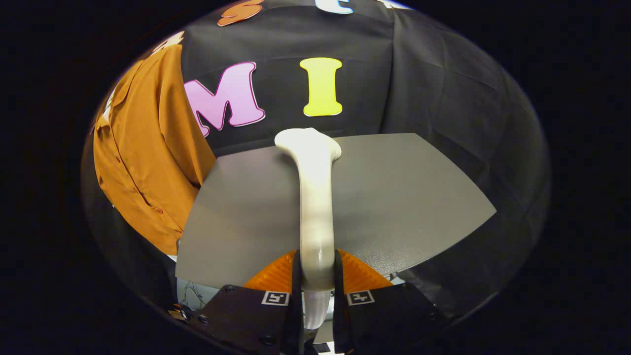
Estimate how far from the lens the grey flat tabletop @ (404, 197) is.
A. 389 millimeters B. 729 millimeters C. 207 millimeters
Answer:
C
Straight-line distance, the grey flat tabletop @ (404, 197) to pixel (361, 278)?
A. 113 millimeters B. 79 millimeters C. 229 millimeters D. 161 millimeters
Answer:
D
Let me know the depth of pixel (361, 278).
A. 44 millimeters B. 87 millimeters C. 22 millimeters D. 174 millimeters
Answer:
B
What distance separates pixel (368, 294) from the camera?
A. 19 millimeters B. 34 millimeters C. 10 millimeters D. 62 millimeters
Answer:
D
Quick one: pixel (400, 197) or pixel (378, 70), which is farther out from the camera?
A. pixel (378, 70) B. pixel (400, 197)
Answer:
A
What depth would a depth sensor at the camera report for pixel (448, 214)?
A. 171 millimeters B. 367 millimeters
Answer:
A
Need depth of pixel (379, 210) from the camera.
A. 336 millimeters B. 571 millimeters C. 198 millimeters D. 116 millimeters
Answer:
C
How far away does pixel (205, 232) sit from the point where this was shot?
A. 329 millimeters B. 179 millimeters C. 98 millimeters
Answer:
B
